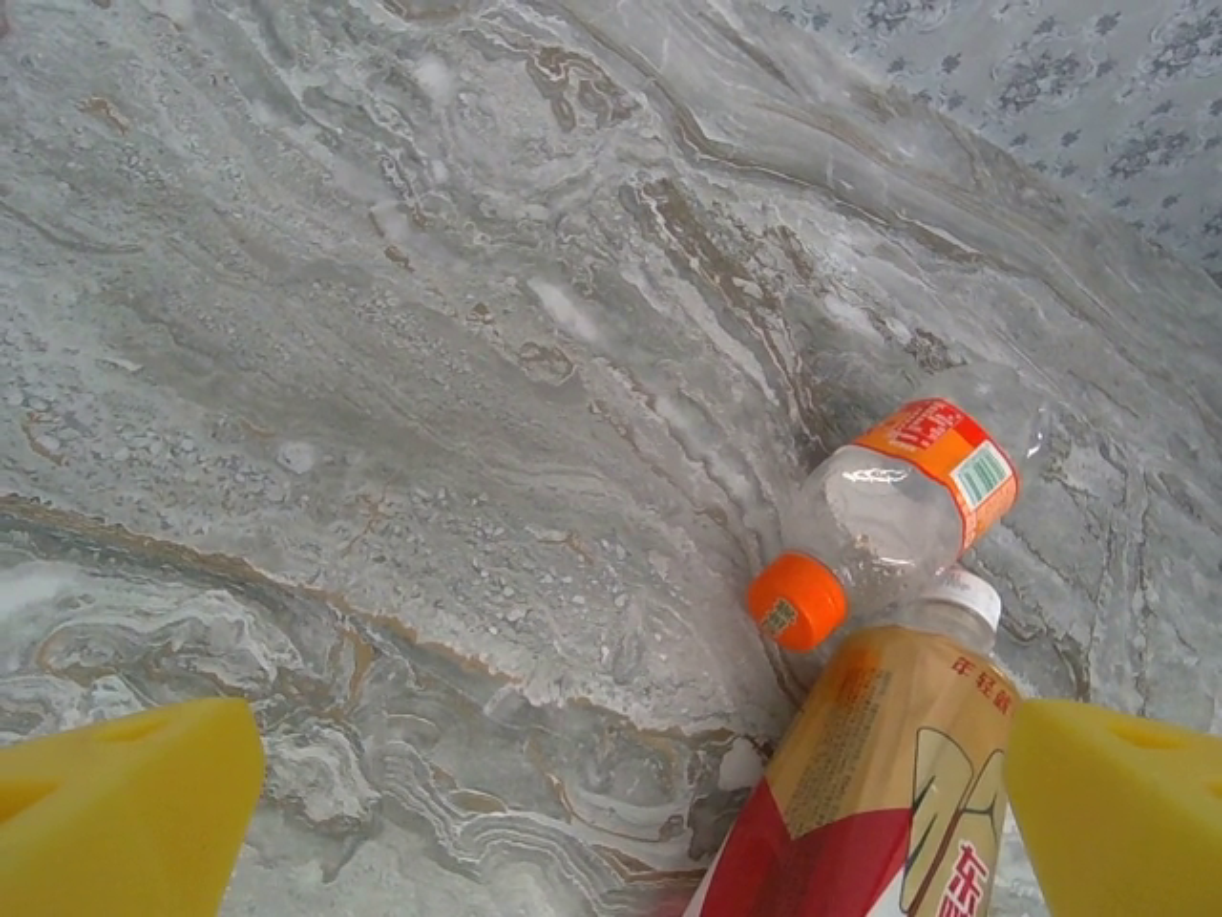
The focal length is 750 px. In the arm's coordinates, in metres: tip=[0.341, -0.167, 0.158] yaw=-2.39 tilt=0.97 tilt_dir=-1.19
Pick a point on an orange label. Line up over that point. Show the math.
Orange label: at (928, 430)
Where the gripper would land: (391, 775)
Offset right in the image ≈ 0.173 m
Offset up in the image ≈ 0.123 m
Image right, in the arm's axes = (cos(yaw), sin(yaw)) = (cos(-2.39), sin(-2.39)) = (-0.731, -0.683)
Image up, in the arm's axes = (-sin(yaw), cos(yaw)) = (0.683, -0.731)
Move = offset right × image right + offset up × image up = 0.173 × (-0.731, -0.683) + 0.123 × (0.683, -0.731) = (-0.042, -0.208) m
Target = tip + move = (0.341, -0.167) + (-0.042, -0.208) = (0.299, -0.375) m
Distance to move = √((-0.042)² + (-0.208)²) = 0.212 m
Already lined up (within 0.02 m)? 0.212 ≥ 0.02, so no
